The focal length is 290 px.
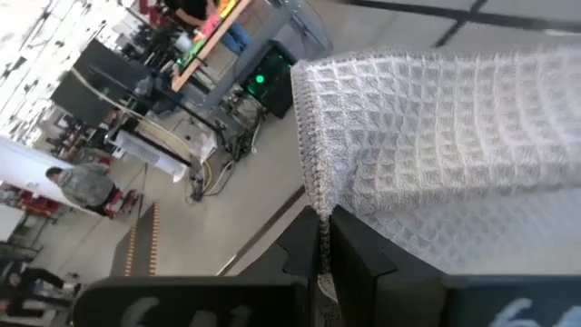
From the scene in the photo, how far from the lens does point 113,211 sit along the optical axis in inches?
174.59

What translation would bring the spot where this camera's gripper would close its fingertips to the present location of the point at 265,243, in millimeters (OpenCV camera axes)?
(-198, 509, 1898)

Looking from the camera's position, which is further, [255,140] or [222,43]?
[255,140]

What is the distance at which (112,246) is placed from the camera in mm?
4199

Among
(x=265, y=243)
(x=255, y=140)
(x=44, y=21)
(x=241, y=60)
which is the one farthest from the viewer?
(x=44, y=21)

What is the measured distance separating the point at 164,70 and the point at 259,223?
172.2 cm

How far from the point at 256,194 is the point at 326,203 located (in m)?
2.317

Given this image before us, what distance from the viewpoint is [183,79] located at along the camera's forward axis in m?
2.435

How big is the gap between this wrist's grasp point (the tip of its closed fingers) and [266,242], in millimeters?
1975

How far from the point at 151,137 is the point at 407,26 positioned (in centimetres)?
273.1

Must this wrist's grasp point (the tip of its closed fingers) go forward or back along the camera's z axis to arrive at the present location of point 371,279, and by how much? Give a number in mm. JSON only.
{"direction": "back", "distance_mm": 50}

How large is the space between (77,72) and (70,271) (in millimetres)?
4024

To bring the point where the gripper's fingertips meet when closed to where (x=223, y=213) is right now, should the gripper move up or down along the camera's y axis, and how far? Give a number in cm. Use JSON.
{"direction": "down", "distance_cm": 39.7}

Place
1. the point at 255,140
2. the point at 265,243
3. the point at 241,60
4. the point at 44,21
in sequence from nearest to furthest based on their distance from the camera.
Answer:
the point at 265,243, the point at 241,60, the point at 255,140, the point at 44,21

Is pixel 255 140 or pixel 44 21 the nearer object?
pixel 255 140

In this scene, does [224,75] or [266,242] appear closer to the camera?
[266,242]

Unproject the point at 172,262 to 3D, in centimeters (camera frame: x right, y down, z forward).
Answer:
(-114.3, 90.8, 278.2)

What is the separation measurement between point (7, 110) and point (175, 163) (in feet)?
7.430

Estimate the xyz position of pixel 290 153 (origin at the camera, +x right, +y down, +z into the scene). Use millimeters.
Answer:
(-24, -107, 2345)

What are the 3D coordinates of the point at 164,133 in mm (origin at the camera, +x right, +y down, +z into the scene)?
(-1404, -356, 3206)

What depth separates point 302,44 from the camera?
2.807m

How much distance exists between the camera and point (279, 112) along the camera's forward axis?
2.679m

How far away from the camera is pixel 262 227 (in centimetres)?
211.7

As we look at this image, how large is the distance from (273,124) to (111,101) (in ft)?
4.704

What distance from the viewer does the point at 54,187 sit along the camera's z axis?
166.79 inches

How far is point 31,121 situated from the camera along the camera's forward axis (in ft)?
12.444

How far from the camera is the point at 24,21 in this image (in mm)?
3248
